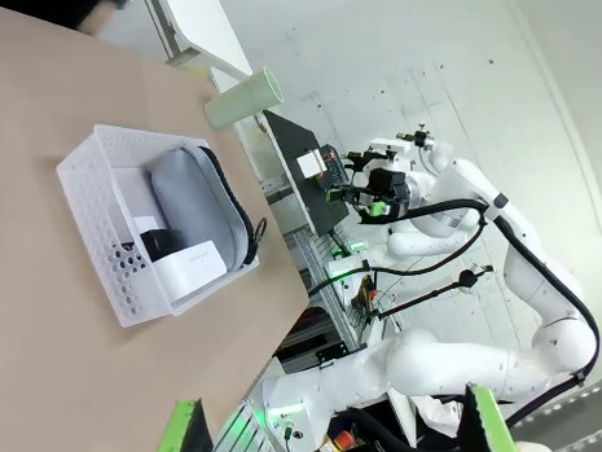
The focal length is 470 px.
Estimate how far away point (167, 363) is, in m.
0.531
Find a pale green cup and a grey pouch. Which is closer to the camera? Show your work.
Pale green cup: pixel (256, 92), depth ≈ 95.6 cm
Grey pouch: pixel (200, 205), depth ≈ 64.0 cm
Compare the depths: 64.0 < 95.6
Closer to the camera: grey pouch
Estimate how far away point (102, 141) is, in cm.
48.0
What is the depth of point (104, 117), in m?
0.592
